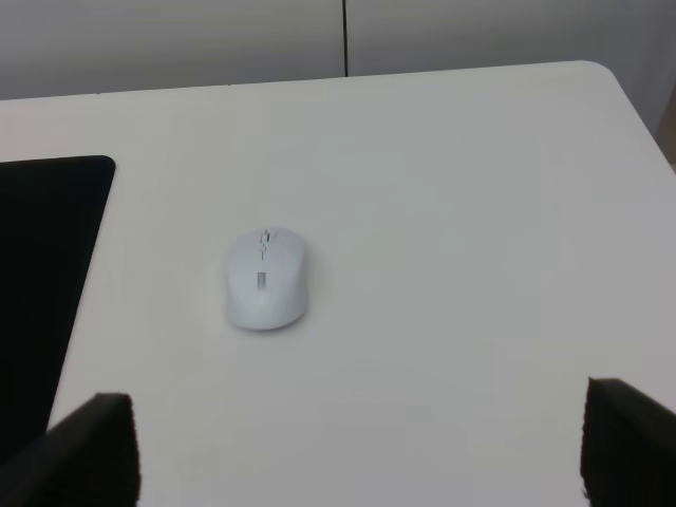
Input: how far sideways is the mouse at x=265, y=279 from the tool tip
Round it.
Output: Left 5 centimetres
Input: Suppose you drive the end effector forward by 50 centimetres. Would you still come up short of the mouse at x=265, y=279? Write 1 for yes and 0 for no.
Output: 0
